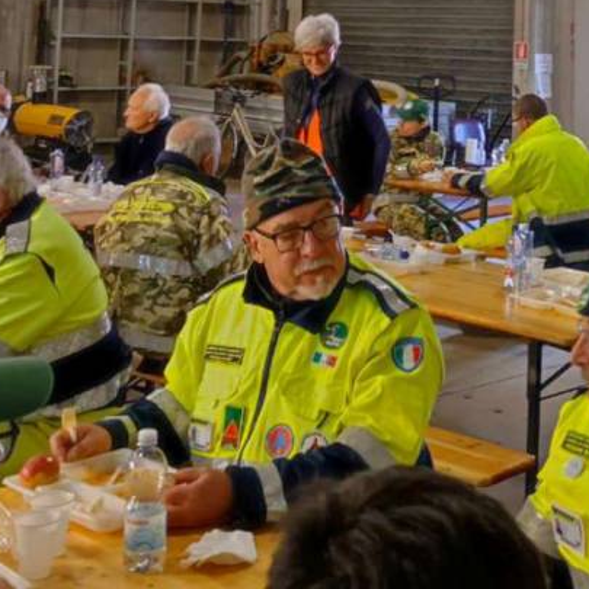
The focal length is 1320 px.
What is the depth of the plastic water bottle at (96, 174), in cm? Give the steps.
Edge pixels: (94, 157), (93, 195)
Physical size ≈ 22.8 cm
Size in the image = √((94 - 93)² + (195 - 157)²) = 38 px
Distance from the camera = focal length × physical size / size in the image = 1320 × 22.8 / 38 = 792.0 cm
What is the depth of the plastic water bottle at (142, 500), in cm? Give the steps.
Edge pixels: (146, 428), (146, 573)
Physical size ≈ 25.9 cm
Size in the image = 573 - 428 = 145 px
Distance from the camera = focal length × physical size / size in the image = 1320 × 25.9 / 145 = 235.8 cm
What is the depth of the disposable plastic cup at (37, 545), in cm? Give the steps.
Edge pixels: (37, 509), (37, 581)
Physical size ≈ 12.7 cm
Size in the image = 581 - 509 = 72 px
Distance from the camera = focal length × physical size / size in the image = 1320 × 12.7 / 72 = 232.8 cm
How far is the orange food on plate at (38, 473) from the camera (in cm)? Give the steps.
Edge pixels: (19, 472), (59, 472)
Physical size ≈ 8.3 cm
Size in the image = 59 - 19 = 40 px
Distance from the camera = focal length × physical size / size in the image = 1320 × 8.3 / 40 = 273.9 cm
